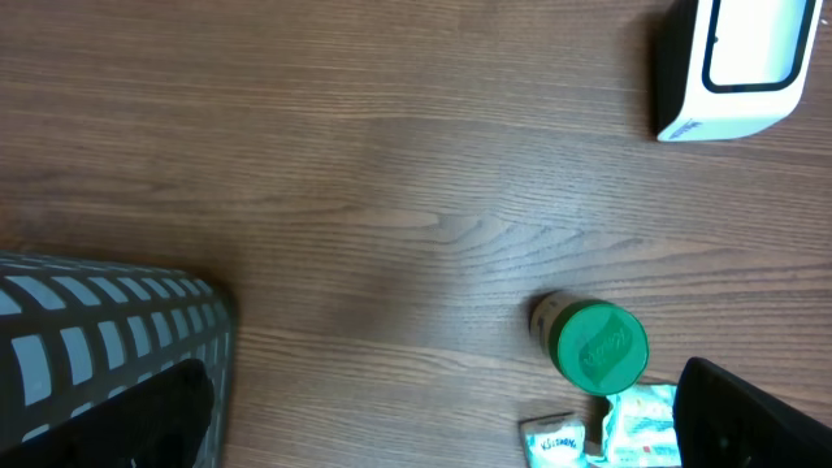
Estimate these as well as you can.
**Question:** gripper has to go right for the packet located at (553, 433)?
**Answer:** yes

**Question:** How far is the packet located at (553, 433) in front of your fingers, counting only the direction they point (cm)? Tell me briefly.
**Answer:** Estimated 17 cm.

**Question:** Determine whether the grey basket located at (105, 320) is within 10 cm of the end-effector fingertips.
**Answer:** no

**Question:** In gripper-forward terms, how far away is the jar lid located at (602, 345) from the tips (cm)? Tell me briefly.
**Answer:** Still 16 cm.

**Question:** End effector frame, image vertical: up or down toward the packet located at (553, 433)? Tell me briefly.
**Answer:** Down, as the camera sees it.

